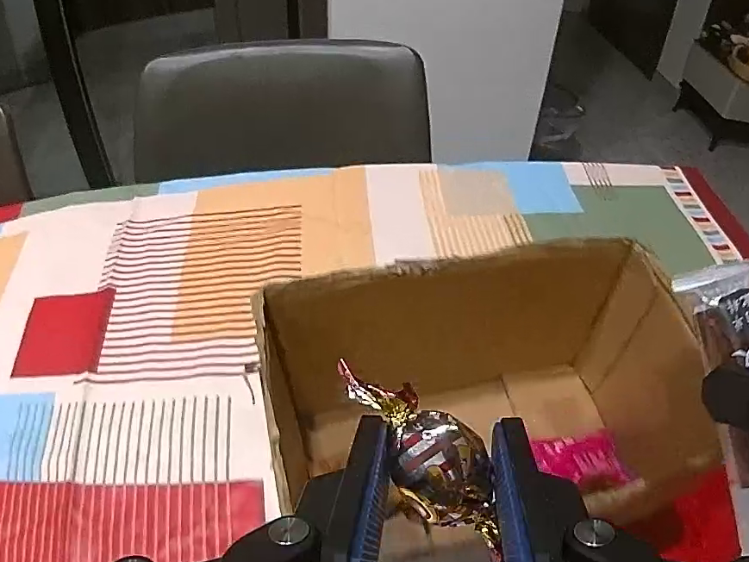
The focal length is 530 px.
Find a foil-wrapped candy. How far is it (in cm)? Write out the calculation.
Position in the image: (439, 458)
Opposite edges: (395, 486), (482, 441)
Size in pixels = sqrt((482 - 395)^2 + (486 - 441)^2) = 98 px
True size ≈ 2.2 cm
Depth = focal length * true size / size in pixels = 530 * 2.2 / 98 = 11.9 cm
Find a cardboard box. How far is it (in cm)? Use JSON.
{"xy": [568, 337], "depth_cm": 38.6}
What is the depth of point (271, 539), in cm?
7.5
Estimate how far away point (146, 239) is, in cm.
48.4
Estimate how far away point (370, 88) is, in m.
0.592
